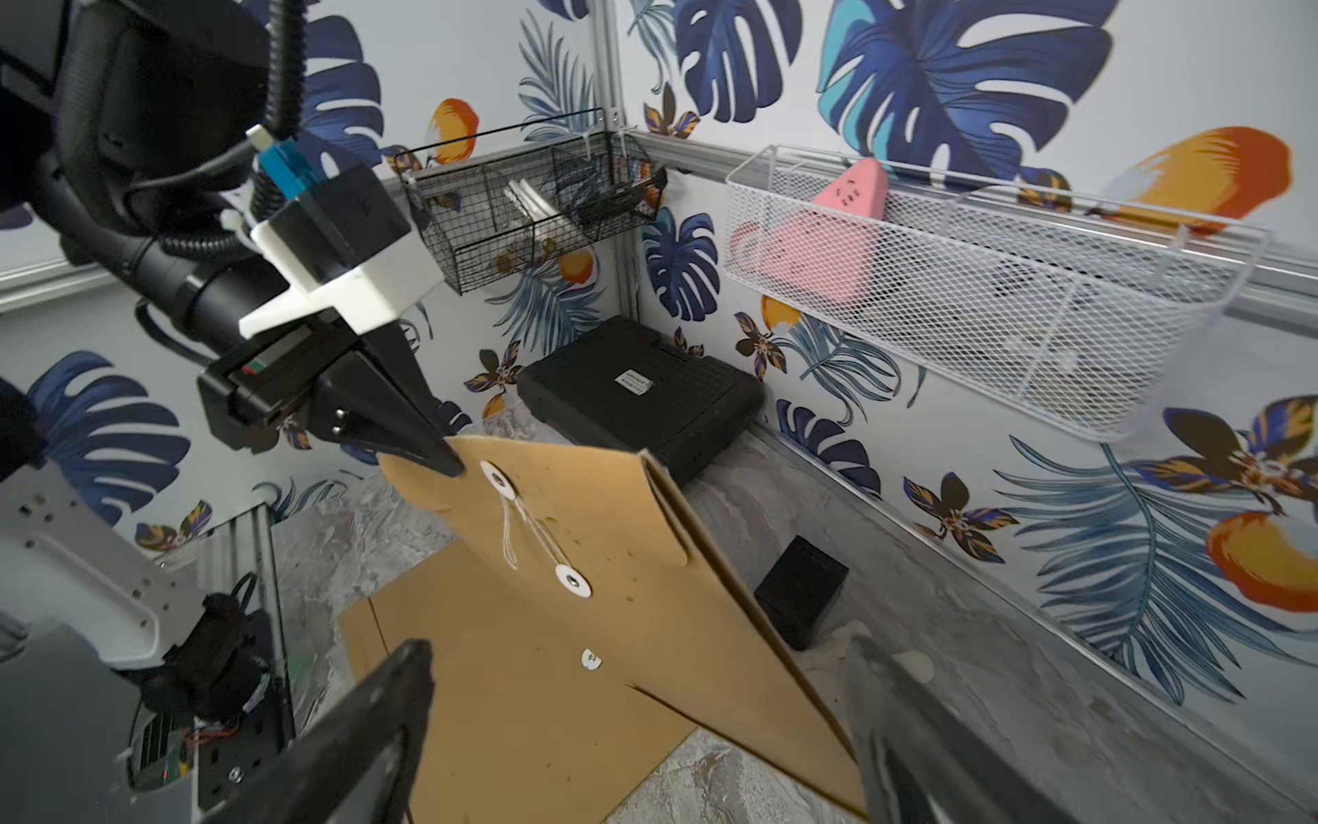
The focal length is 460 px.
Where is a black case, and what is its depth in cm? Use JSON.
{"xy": [643, 399], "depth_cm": 76.5}
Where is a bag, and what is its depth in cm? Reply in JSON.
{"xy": [629, 592], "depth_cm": 19.9}
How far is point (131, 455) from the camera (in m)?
0.619
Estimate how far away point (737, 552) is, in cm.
63.3
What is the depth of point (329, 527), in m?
0.711
